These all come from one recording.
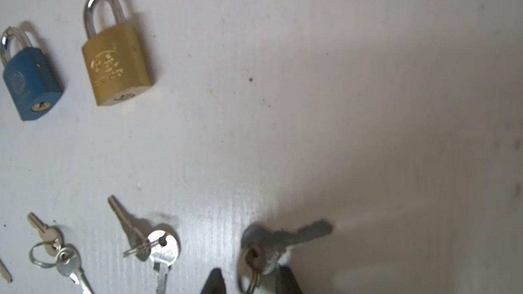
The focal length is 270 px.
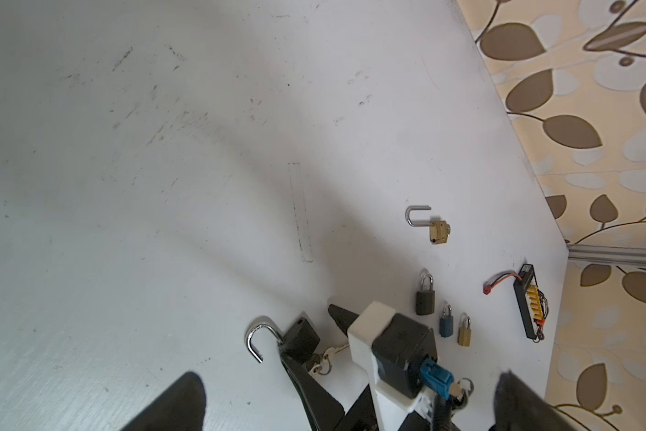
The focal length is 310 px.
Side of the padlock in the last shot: right.
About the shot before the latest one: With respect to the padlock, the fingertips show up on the right side of the frame.
